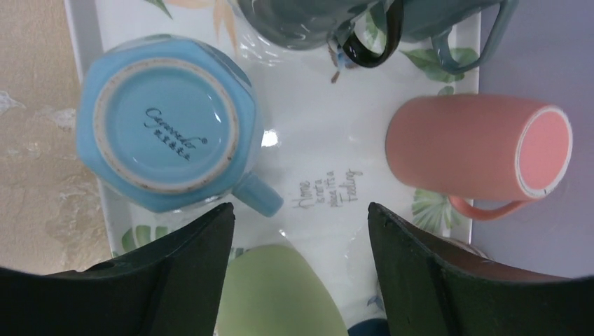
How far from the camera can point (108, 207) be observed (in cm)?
19.1

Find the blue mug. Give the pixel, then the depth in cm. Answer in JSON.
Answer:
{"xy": [164, 126], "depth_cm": 10.3}

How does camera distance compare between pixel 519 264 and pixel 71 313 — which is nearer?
pixel 71 313

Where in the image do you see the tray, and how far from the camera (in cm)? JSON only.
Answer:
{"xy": [323, 105], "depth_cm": 23.9}

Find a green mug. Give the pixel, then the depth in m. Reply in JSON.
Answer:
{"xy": [277, 290], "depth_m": 0.187}

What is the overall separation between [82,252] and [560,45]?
369 mm

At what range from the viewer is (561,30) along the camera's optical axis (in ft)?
0.718

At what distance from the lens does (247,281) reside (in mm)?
203

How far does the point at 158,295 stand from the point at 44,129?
0.594ft

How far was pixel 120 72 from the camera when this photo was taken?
9.7 cm

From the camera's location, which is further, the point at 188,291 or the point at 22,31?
the point at 22,31

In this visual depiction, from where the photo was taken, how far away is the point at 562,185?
22.8 centimetres

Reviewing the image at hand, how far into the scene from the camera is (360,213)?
0.265m

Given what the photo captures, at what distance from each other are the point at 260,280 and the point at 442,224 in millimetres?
198

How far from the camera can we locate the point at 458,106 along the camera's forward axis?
0.212 m

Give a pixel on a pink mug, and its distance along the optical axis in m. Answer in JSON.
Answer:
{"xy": [476, 147], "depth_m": 0.190}

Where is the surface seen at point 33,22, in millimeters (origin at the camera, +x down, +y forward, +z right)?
(-88, 176, -157)

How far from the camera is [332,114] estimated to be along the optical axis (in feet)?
0.796

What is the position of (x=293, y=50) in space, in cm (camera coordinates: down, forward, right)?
(-9.0, 22.5, -0.7)

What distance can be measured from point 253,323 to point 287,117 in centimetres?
14.1

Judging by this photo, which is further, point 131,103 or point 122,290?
point 131,103
